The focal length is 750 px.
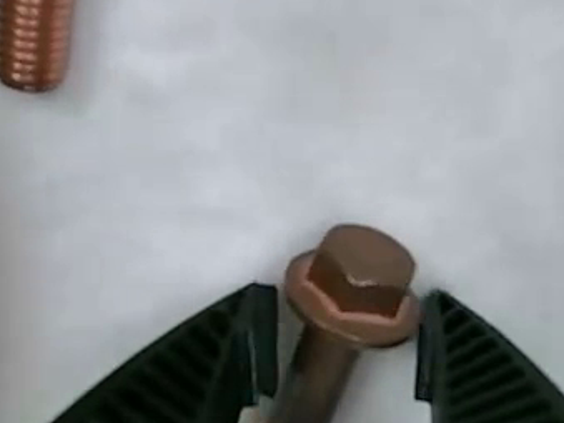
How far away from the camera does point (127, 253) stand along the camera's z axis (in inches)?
5.12

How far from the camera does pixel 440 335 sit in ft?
0.38

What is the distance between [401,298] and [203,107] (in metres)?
0.04

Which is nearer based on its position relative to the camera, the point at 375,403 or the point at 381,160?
the point at 381,160

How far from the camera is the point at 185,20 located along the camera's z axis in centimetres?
11.3

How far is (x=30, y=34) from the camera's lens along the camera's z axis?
0.339 feet

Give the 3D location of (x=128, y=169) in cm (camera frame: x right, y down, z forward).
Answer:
(-2.5, -0.7, 12.4)

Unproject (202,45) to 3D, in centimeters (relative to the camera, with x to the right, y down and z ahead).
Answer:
(-1.2, -2.5, 11.4)

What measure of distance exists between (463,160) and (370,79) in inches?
0.78

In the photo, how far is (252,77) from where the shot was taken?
11.5cm

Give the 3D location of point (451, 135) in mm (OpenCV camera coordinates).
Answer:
(26, -12, 116)

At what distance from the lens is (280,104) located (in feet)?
0.38

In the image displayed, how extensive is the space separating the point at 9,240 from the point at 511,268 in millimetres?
85

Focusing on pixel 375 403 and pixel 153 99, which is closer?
pixel 153 99

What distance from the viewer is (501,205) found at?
120 millimetres

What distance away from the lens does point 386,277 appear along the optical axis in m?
0.12

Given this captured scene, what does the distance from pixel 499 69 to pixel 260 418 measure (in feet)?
0.26

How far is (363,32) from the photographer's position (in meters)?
0.11

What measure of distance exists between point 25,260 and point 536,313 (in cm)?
8.8

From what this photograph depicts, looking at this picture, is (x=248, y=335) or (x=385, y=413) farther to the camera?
(x=385, y=413)

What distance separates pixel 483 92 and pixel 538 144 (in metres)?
0.01
